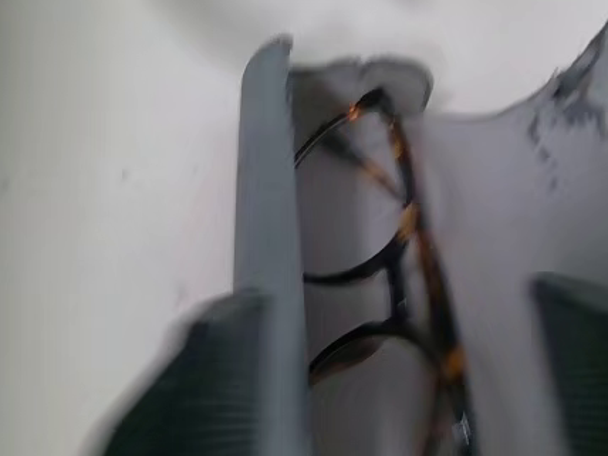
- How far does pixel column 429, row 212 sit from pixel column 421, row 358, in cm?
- 4.7 cm
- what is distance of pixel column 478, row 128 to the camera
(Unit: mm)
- 186 mm
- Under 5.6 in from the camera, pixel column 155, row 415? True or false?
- true
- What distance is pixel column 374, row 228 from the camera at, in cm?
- 17.0 cm
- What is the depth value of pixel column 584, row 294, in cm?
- 8.2 cm
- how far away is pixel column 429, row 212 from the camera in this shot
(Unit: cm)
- 17.3 cm
